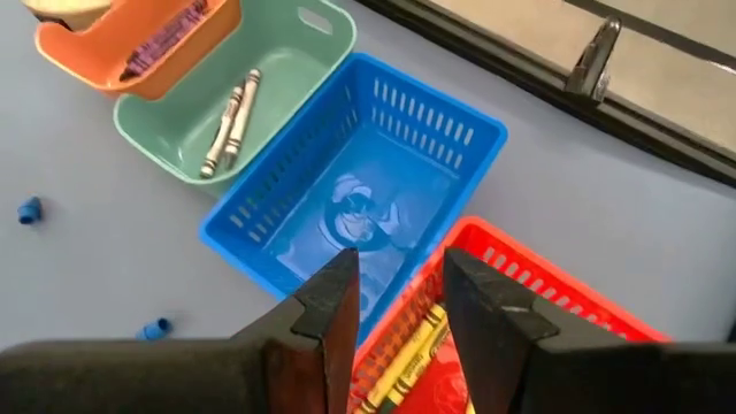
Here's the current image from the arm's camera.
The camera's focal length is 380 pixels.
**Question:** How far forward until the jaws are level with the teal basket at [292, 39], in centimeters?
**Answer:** 24 cm.

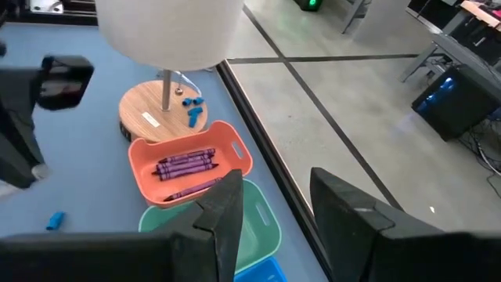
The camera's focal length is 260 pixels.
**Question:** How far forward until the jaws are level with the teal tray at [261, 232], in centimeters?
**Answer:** 18 cm.

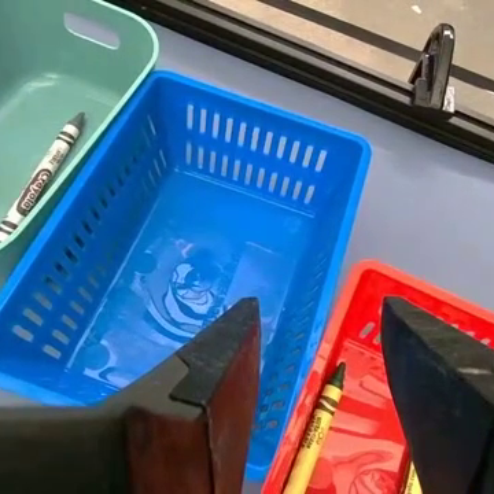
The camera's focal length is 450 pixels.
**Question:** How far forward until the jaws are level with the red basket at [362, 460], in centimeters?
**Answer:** 6 cm.

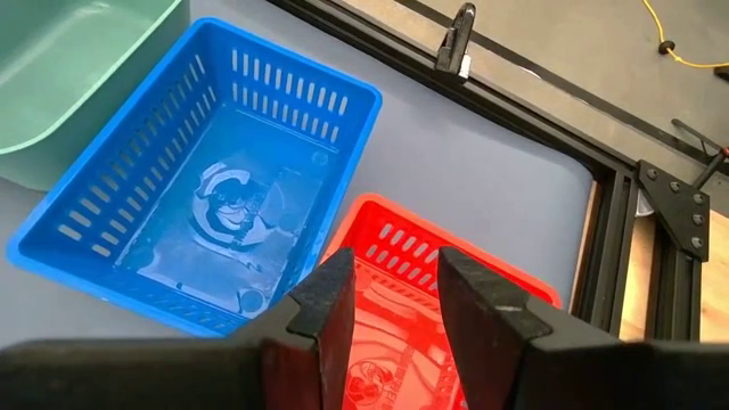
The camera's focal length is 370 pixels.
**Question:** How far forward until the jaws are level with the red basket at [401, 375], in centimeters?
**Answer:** 6 cm.

